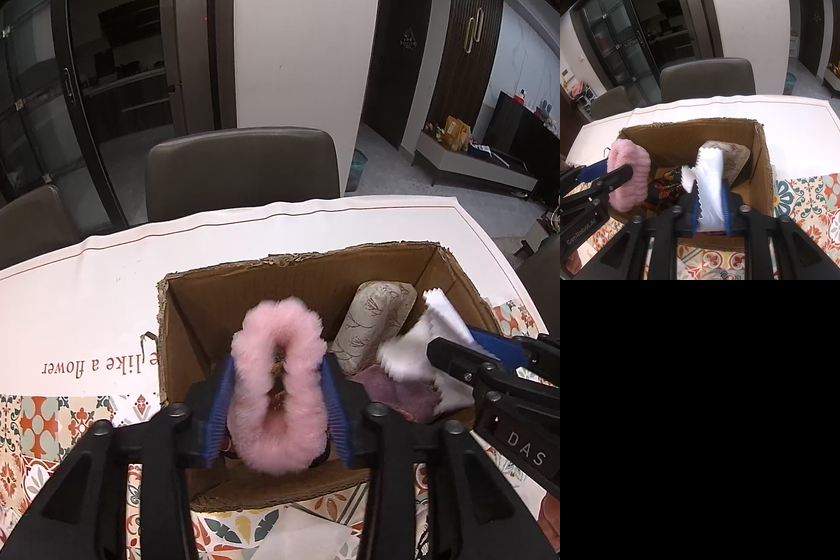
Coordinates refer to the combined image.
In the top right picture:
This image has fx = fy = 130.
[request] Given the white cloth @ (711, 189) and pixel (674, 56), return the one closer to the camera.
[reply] white cloth @ (711, 189)
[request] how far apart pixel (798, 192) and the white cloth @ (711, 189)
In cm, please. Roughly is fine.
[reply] 23
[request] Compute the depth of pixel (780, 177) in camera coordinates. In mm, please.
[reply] 239
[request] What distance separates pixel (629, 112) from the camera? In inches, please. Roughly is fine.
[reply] 22
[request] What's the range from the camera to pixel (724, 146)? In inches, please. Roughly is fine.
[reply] 7
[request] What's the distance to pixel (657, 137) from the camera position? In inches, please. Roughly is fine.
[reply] 9
